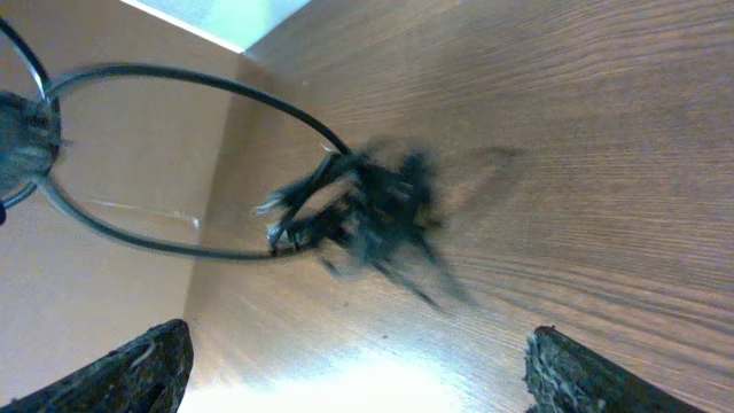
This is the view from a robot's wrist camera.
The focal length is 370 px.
nearest to cam (point column 413, row 382|point column 648, row 25) ... Point column 648, row 25
point column 23, row 278 compared to point column 630, row 313, nearer ... Point column 630, row 313
point column 314, row 94 observed depth ... 56 centimetres
point column 674, row 156 / point column 23, row 278 distance ... 95 centimetres
depth to point column 147, row 174 ... 79 centimetres
